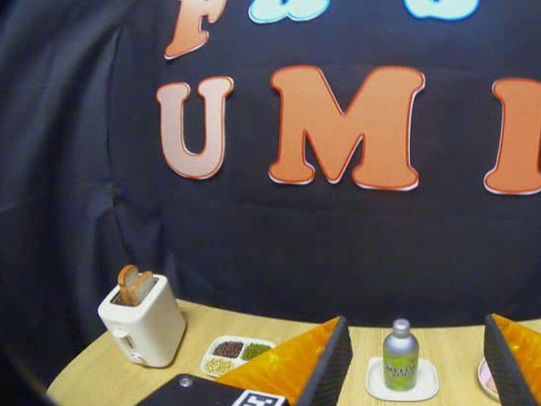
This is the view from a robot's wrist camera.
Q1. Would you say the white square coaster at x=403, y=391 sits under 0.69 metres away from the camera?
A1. Yes

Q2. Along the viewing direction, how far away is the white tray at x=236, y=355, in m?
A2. 0.647 metres

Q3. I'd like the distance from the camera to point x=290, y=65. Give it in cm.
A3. 69.9 centimetres

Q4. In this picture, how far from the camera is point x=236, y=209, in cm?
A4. 86.2 centimetres

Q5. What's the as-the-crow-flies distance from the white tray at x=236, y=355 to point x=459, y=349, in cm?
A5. 48.4 centimetres

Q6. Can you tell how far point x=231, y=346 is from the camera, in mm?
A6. 681 millimetres

